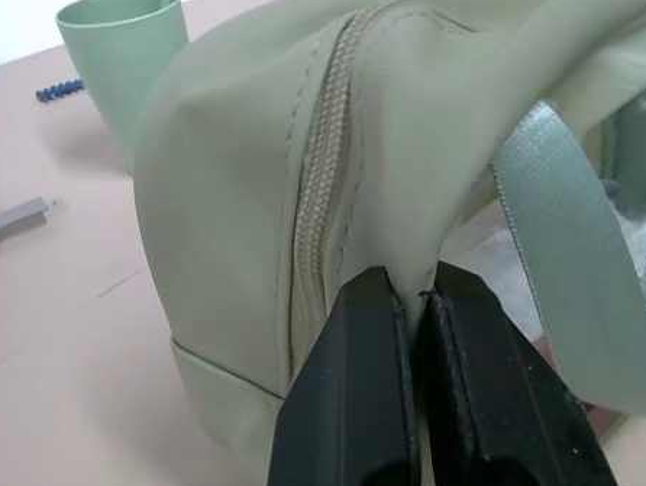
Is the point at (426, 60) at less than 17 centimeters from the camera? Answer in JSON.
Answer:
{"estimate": true}
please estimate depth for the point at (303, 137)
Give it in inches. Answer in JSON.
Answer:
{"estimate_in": 4.0}
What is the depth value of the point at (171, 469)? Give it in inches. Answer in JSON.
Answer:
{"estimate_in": 8.2}
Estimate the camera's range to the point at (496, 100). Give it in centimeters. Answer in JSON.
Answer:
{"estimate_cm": 8.7}
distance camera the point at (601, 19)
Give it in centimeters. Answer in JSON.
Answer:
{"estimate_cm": 9.9}
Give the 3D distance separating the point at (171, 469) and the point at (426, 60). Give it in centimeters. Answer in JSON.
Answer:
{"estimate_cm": 17.4}
